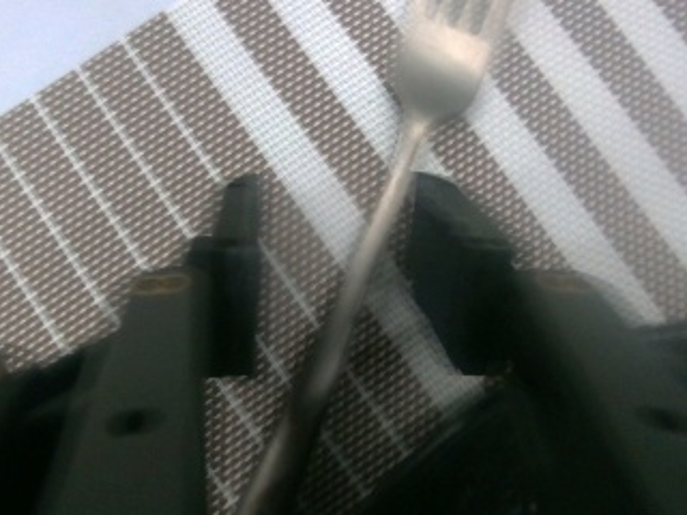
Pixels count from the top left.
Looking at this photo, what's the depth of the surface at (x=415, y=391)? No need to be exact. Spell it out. Four inches
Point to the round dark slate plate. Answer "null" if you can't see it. null
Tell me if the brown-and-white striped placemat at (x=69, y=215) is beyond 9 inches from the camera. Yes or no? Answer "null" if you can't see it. No
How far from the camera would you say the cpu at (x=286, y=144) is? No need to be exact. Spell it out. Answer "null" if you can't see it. null
